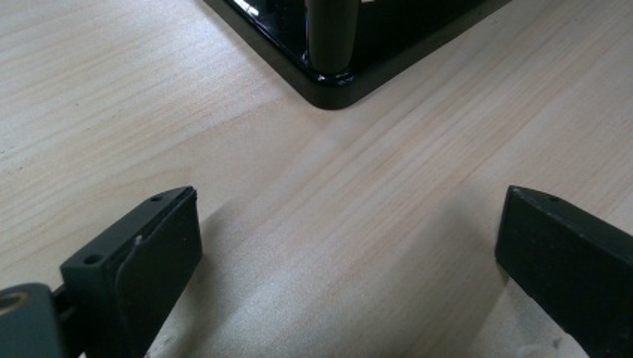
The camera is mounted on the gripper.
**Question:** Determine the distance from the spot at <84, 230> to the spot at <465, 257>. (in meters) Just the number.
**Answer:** 0.119

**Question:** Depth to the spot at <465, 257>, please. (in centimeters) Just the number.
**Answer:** 9.9

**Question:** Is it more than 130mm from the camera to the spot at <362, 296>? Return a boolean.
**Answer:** false

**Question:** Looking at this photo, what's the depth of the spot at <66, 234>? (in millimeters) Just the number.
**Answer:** 101

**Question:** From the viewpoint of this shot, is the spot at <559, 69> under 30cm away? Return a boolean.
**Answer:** true

